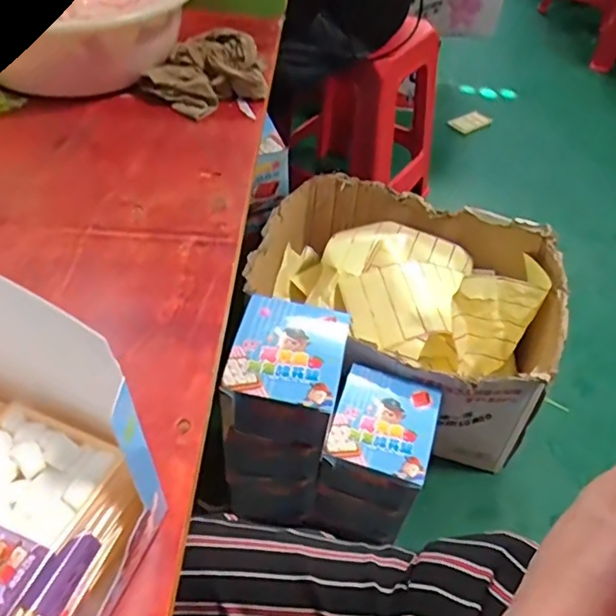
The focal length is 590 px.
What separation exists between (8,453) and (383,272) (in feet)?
3.032

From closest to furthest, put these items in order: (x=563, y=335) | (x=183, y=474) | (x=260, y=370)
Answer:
1. (x=183, y=474)
2. (x=260, y=370)
3. (x=563, y=335)

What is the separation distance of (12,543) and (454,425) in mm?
824

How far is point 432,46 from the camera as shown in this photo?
1325mm

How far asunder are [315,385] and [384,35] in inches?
33.47

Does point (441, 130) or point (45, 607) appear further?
point (441, 130)

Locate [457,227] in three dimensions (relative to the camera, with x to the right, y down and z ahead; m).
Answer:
(0.304, -0.163, 1.199)

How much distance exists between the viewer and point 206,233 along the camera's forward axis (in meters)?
0.498

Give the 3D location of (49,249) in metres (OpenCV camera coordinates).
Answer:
(-0.206, -0.047, 0.472)

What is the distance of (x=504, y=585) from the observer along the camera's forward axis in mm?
450

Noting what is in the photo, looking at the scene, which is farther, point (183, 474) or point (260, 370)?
point (260, 370)

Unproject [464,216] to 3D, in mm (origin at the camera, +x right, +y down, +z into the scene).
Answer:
(316, -185, 1191)

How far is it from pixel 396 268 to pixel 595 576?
87.3 cm

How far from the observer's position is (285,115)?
1380 millimetres

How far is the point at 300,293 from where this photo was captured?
1.222 meters

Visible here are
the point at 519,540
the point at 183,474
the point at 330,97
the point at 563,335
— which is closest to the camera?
the point at 183,474

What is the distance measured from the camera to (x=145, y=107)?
0.631m

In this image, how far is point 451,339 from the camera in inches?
40.87

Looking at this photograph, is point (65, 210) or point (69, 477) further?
point (65, 210)

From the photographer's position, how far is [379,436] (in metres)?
0.846

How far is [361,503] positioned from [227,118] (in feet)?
1.952

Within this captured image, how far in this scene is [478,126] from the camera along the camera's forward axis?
189.7 cm

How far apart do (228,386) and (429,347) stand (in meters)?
0.439
